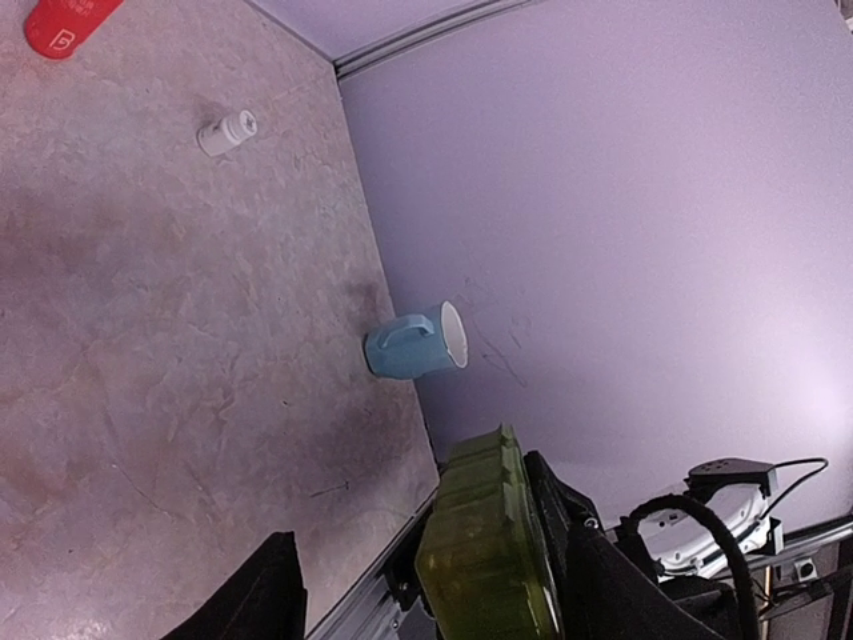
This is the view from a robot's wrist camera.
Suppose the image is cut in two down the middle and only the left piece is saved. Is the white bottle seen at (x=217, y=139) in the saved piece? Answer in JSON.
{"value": "yes"}
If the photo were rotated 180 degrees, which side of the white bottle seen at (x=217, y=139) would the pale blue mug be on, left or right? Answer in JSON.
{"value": "left"}
